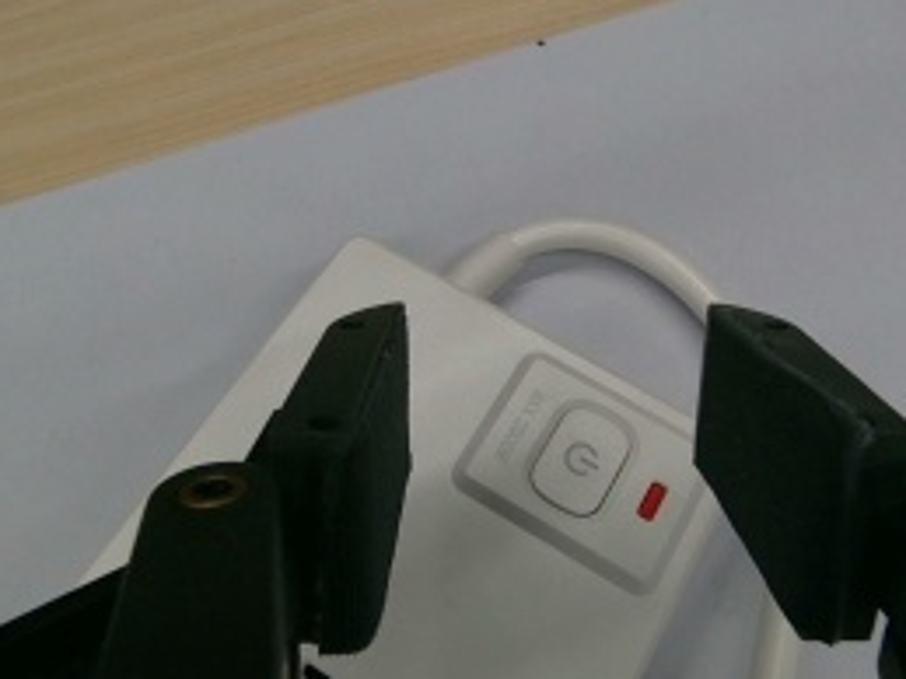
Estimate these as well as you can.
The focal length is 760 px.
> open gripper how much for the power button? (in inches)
0.5
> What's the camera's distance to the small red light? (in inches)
5.1
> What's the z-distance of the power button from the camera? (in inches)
5.2
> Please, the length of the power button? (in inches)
0.7
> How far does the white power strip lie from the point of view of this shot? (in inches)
5.0
